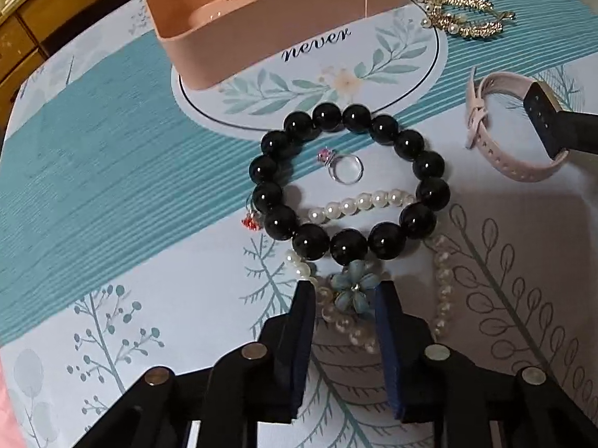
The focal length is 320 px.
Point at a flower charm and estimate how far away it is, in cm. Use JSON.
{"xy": [354, 279], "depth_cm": 13.0}
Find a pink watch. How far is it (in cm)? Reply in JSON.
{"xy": [502, 82], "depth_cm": 16.9}
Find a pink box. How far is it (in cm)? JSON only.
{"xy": [212, 37], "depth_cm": 15.9}
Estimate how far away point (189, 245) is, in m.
0.146
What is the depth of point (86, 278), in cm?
14.1
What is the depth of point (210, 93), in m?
0.187
